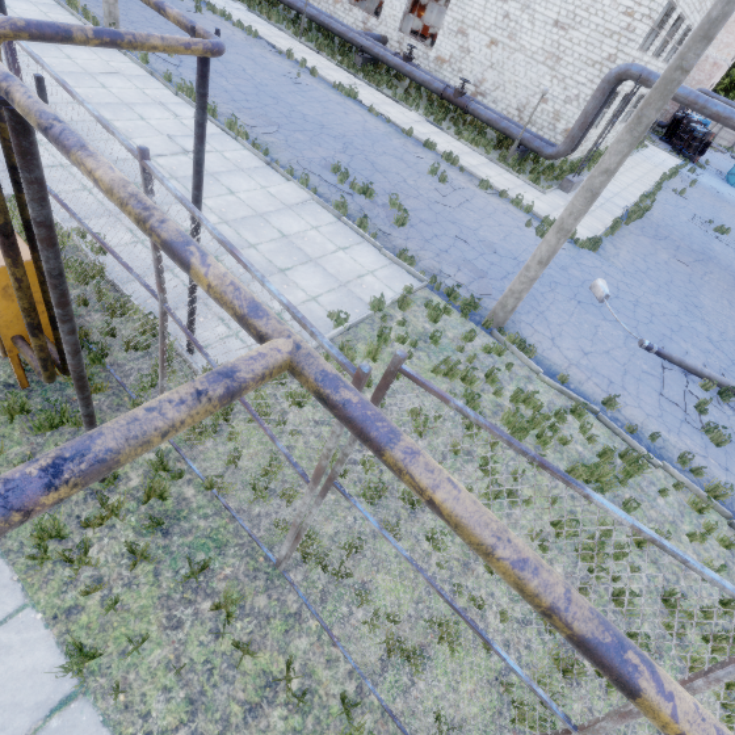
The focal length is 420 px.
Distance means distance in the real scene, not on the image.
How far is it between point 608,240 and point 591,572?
1519 centimetres

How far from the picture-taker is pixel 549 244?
8672 mm

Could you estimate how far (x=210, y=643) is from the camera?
4.65m

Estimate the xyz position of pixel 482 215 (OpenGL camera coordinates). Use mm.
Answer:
(4121, 5475, -14826)

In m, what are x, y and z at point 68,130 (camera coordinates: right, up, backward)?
(-1.44, 1.15, -1.97)

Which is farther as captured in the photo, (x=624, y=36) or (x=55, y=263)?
(x=624, y=36)

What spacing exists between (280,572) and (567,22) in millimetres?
27645

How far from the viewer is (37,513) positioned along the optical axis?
1017 mm

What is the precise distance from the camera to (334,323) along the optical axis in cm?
830

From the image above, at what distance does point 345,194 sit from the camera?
12.5 metres

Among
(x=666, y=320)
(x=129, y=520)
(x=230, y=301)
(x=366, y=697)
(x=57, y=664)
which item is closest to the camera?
(x=230, y=301)

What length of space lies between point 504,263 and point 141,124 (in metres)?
11.2

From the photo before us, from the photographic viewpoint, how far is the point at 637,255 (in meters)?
17.4

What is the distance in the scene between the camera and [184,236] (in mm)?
1736

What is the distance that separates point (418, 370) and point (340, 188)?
7.10 m

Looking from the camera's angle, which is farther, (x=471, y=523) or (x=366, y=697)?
(x=366, y=697)

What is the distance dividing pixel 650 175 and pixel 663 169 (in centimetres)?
498

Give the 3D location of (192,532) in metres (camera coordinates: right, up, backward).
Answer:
(-2.16, -2.01, -5.28)

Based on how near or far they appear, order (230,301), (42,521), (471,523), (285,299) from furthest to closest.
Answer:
(42,521) → (285,299) → (230,301) → (471,523)

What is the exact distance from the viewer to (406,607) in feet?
18.2

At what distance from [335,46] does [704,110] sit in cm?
1965

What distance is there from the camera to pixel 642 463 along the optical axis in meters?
8.46
